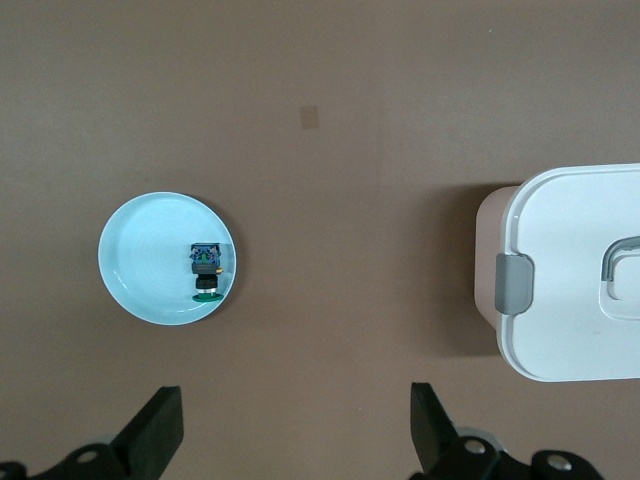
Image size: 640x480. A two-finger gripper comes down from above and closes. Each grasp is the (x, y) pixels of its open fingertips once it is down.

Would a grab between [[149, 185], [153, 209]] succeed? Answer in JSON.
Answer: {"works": true}

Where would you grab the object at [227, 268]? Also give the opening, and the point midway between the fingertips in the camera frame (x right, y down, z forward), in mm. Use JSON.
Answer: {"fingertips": [[185, 182], [185, 215]], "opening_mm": 45, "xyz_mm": [-185, -61, 520]}

